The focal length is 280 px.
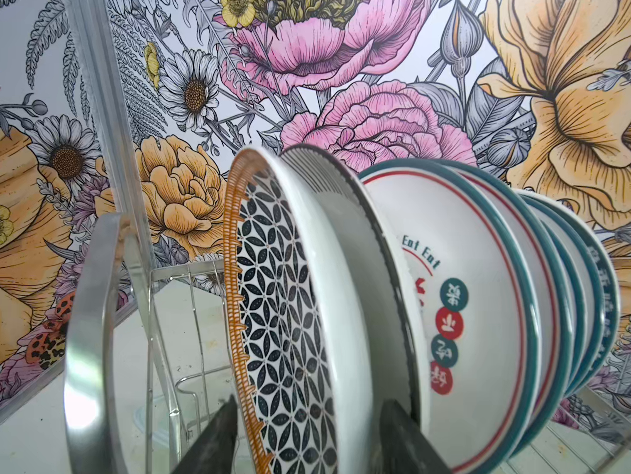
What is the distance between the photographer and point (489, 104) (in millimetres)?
395

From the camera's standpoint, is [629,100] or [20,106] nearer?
[629,100]

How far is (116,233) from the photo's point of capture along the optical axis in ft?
0.488

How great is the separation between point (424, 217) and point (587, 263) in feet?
0.382

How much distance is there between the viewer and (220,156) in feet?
1.761

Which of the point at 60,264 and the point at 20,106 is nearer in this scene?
the point at 20,106

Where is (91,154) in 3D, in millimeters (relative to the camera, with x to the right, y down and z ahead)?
(-426, -145, 530)

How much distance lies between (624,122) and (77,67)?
803 millimetres

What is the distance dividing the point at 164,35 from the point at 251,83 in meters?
0.162

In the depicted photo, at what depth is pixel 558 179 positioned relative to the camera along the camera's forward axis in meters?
0.407

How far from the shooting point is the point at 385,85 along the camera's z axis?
41.9 centimetres

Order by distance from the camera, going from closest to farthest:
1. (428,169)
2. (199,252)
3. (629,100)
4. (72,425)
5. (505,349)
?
(72,425) < (505,349) < (428,169) < (629,100) < (199,252)

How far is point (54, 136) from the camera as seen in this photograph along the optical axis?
0.465m

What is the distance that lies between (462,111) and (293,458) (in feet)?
1.432

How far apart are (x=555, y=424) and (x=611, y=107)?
54.8 cm

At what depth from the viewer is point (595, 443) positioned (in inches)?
20.77

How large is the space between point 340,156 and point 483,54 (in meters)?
0.220

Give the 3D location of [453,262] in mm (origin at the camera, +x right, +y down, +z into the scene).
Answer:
(81, 15, 165)

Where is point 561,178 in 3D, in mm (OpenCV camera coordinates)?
(344, -75, 405)

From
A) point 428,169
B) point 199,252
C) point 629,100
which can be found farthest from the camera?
point 199,252

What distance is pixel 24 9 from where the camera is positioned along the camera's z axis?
403 millimetres

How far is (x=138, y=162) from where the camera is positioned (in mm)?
592

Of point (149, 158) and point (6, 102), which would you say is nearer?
point (6, 102)
